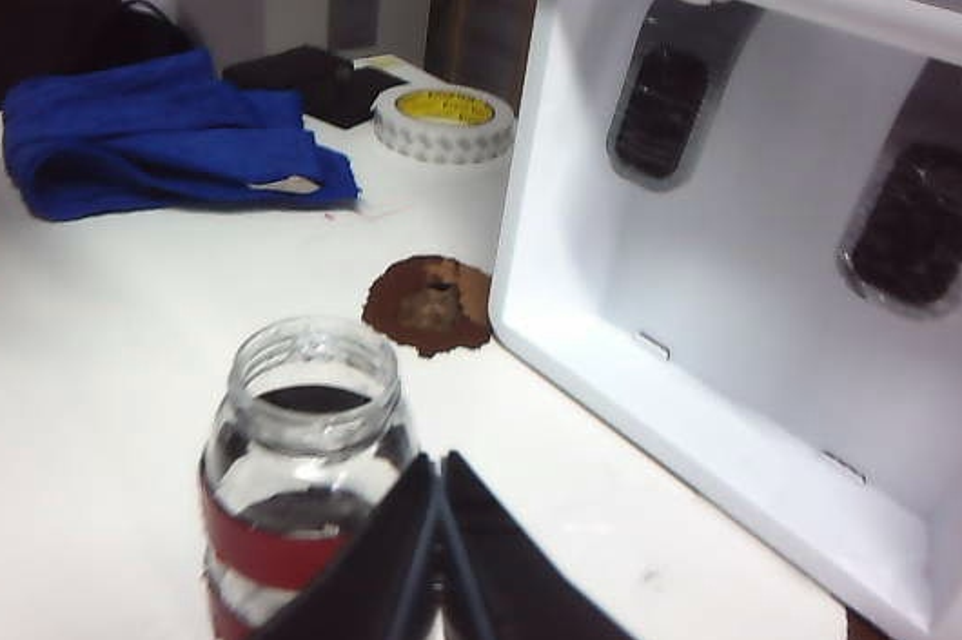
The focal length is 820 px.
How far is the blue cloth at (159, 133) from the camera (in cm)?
53.0
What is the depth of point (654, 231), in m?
0.382
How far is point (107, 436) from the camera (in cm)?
35.4
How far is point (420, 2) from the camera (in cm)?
190.8
